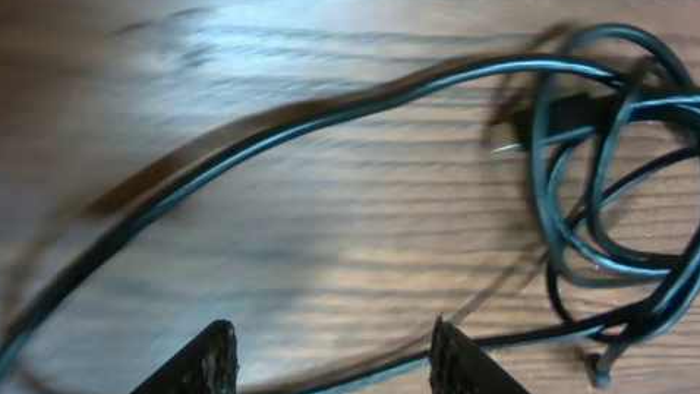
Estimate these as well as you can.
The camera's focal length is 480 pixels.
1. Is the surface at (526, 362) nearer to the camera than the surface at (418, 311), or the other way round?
The surface at (418, 311).
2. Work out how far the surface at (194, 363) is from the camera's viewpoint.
7.3 cm.
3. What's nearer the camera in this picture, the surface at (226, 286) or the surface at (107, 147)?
The surface at (107, 147).
